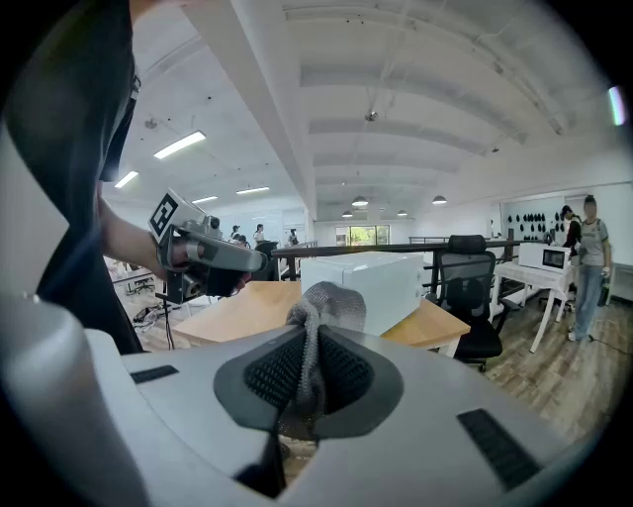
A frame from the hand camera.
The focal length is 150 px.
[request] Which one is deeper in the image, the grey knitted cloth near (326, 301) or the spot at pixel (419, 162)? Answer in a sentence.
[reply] The spot at pixel (419, 162) is deeper.
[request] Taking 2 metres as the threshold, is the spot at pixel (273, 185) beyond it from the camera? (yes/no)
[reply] Yes.
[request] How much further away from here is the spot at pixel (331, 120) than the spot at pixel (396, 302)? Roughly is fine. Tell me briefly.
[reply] 2.1 metres more distance.
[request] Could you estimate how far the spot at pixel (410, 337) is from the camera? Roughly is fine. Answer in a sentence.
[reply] I'd estimate 0.4 metres.
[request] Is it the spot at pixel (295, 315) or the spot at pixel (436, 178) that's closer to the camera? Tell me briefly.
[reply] Looks like the spot at pixel (295, 315).
